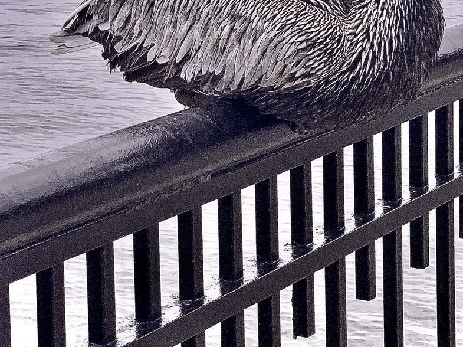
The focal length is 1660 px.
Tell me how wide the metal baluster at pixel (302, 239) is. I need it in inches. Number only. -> 0.8
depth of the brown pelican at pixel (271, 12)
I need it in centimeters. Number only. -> 189.7
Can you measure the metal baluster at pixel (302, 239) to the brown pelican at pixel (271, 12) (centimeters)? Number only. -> 26.0
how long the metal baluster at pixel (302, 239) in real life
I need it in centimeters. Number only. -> 19.3
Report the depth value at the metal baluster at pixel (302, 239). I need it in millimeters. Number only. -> 1877
